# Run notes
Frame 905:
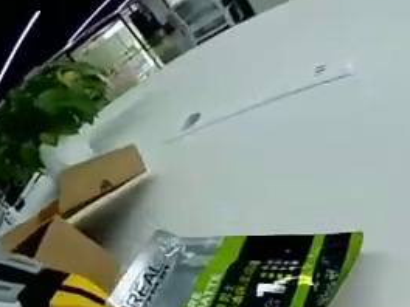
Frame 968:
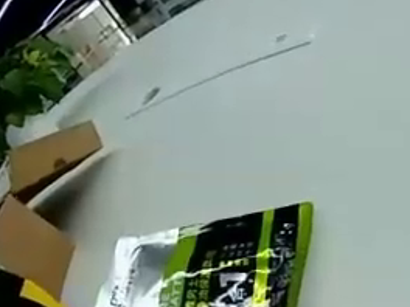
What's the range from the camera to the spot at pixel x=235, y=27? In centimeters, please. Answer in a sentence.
The depth is 50.5 cm.
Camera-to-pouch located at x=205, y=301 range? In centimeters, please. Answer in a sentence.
I'd say 16.2 cm.
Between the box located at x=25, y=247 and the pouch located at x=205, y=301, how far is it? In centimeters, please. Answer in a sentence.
I get 19.9 cm.
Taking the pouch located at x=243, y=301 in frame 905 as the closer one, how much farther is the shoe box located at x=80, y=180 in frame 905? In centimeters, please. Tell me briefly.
Estimated 16.9 cm.
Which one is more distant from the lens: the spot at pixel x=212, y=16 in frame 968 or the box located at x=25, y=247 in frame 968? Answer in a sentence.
It would be the spot at pixel x=212, y=16 in frame 968.
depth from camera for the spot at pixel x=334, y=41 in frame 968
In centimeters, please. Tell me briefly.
Roughly 29.2 cm.
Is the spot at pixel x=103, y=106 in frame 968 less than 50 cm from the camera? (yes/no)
No.
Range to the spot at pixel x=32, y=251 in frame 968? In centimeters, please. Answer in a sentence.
Its depth is about 26.8 cm.
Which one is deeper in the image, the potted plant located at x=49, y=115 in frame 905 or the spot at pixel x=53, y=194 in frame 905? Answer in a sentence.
It would be the spot at pixel x=53, y=194 in frame 905.
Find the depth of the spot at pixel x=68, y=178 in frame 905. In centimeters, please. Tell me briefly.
Somewhere near 30.8 cm.
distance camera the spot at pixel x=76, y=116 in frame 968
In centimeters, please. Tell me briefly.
Estimated at 78.1 cm.
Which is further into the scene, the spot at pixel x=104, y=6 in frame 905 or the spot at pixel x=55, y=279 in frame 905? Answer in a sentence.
The spot at pixel x=104, y=6 in frame 905 is further.
